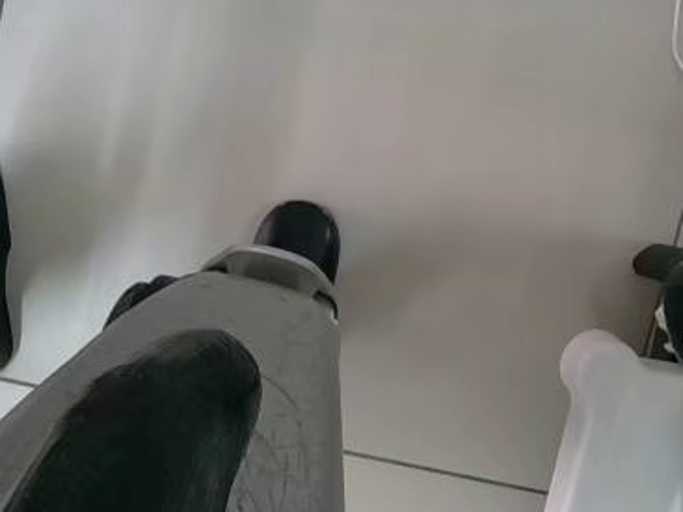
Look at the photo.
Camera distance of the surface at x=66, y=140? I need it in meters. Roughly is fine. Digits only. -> 0.61
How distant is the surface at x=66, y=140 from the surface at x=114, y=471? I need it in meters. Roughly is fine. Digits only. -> 0.59
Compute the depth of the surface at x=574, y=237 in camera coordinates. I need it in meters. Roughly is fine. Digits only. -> 0.61
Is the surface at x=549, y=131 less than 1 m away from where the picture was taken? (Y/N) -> Y
